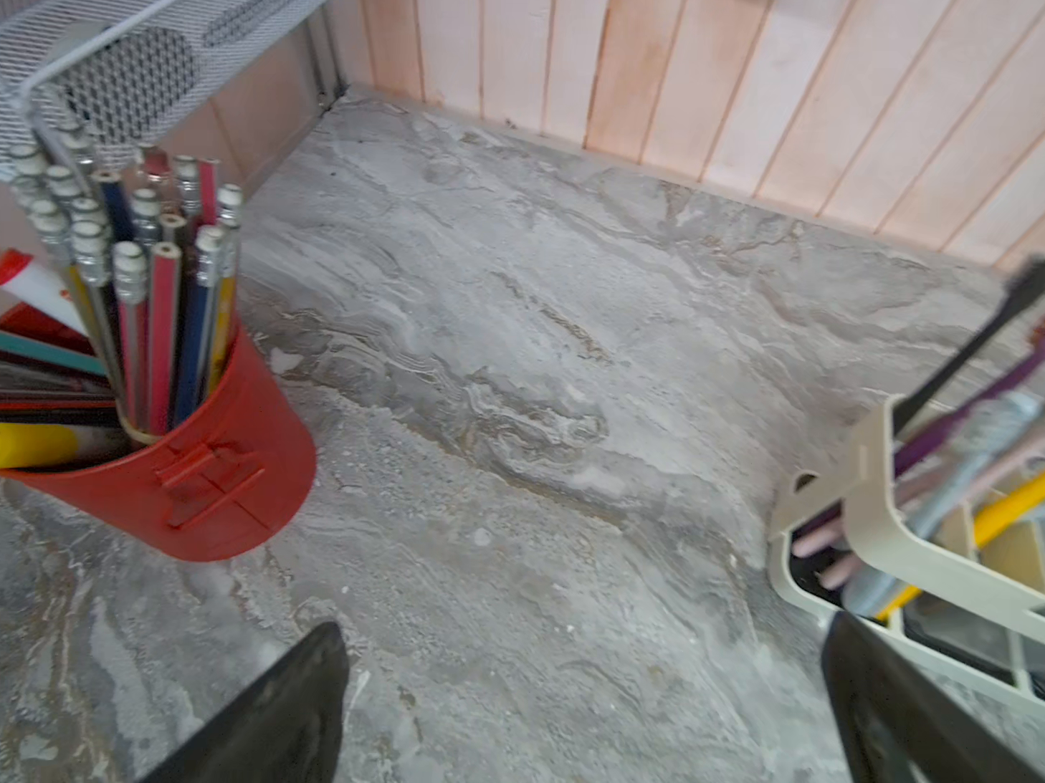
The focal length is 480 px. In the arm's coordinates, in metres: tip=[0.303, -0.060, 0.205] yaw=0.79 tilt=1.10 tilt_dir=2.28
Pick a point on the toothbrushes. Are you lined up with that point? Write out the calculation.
Toothbrushes: pixel (988, 407)
Going straight down, the gripper lands at: (522, 695)
Error right in the image: about 0.165 m
Error up in the image: about 0.082 m
Image right, in the arm's axes = (cos(yaw), sin(yaw)) = (cos(0.79), sin(0.79)) = (0.704, 0.710)
Image up, in the arm's axes = (-sin(yaw), cos(yaw)) = (-0.710, 0.704)
Move = error right * image right + error up * image up = 0.165 * (0.704, 0.710) + 0.082 * (-0.710, 0.704) = (0.058, 0.175) m
Target = tip + move = (0.303, -0.060) + (0.058, 0.175) = (0.361, 0.115) m
Distance to move = sqrt(0.058^2 + 0.175^2) = 0.184 m
Lined up (within 0.02 m)? 0.184 >= 0.02, so no
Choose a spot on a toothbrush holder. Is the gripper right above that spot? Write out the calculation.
Toothbrush holder: pixel (875, 519)
Going straight down, the gripper lands at: (522, 695)
Error right in the image: about 0.150 m
Error up in the image: about 0.059 m
Image right, in the arm's axes = (cos(yaw), sin(yaw)) = (cos(0.79), sin(0.79)) = (0.704, 0.710)
Image up, in the arm's axes = (-sin(yaw), cos(yaw)) = (-0.710, 0.704)
Move = error right * image right + error up * image up = 0.150 * (0.704, 0.710) + 0.059 * (-0.710, 0.704) = (0.064, 0.148) m
Target = tip + move = (0.303, -0.060) + (0.064, 0.148) = (0.367, 0.088) m
Distance to move = sqrt(0.064^2 + 0.148^2) = 0.161 m
Lined up (within 0.02 m)? 0.161 >= 0.02, so no
